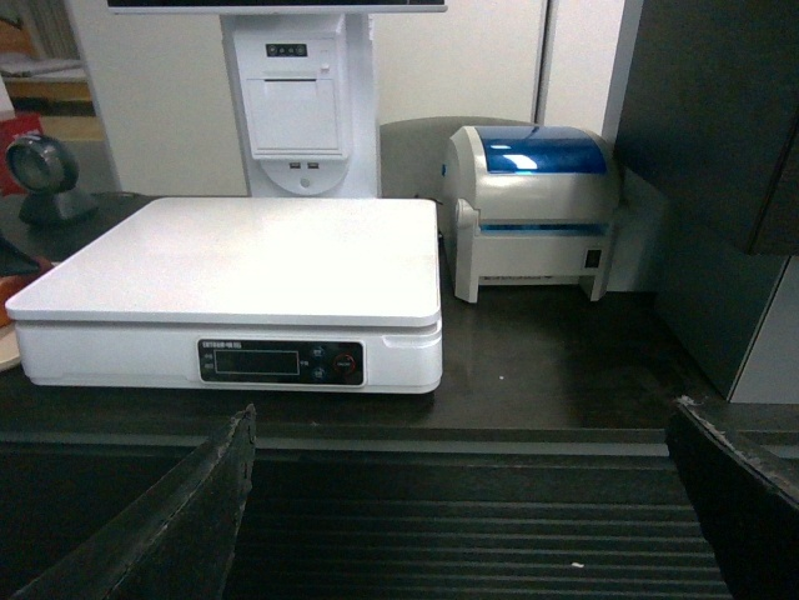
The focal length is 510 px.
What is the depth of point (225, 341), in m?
0.390
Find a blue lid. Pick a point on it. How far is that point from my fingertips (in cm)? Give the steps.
Where the fingertips would meet: at (453, 425), depth: about 10.1 cm
Blue lid: at (547, 155), depth: about 52.1 cm
Ahead = object depth - fingertip depth = 52.1 - 10.1 = 42.0 cm
Right of the fingertips: about 13.4 cm
Down from the fingertips: about -18.4 cm
Total distance = sqrt(ahead^2 + right^2 + down^2) = sqrt(42.0^2 + 13.4^2 + (-18.4)^2) = 47.8 cm
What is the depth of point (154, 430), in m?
0.404
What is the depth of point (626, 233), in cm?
54.6
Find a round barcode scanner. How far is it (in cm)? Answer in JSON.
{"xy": [44, 175], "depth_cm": 76.4}
